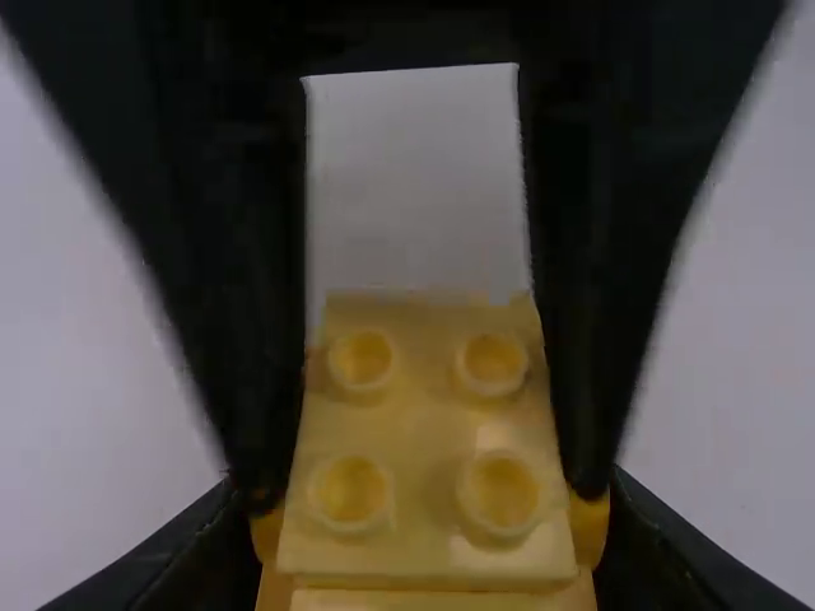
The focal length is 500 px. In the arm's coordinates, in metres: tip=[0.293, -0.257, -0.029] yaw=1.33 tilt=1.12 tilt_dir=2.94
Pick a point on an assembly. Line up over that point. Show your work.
Assembly: pixel (429, 427)
Where the gripper would land: (420, 490)
Gap right in the image ≈ 0.005 m
Gap up in the image ≈ -0.004 m
Image right, in the arm's axes = (cos(yaw), sin(yaw)) = (cos(1.33), sin(1.33)) = (0.238, 0.971)
Image up, in the arm's axes = (-sin(yaw), cos(yaw)) = (-0.971, 0.238)
Move = gap right × image right + gap up × image up = 0.005 × (0.238, 0.971) + (-0.004) × (-0.971, 0.238) = (0.005, 0.004) m
Target = tip + move = (0.293, -0.257) + (0.005, 0.004) = (0.298, -0.253) m
Distance to move = √(0.005² + 0.004²) = 0.006 m
Lined up to begin with (within 0.02 m)? 0.006 < 0.02, so yes
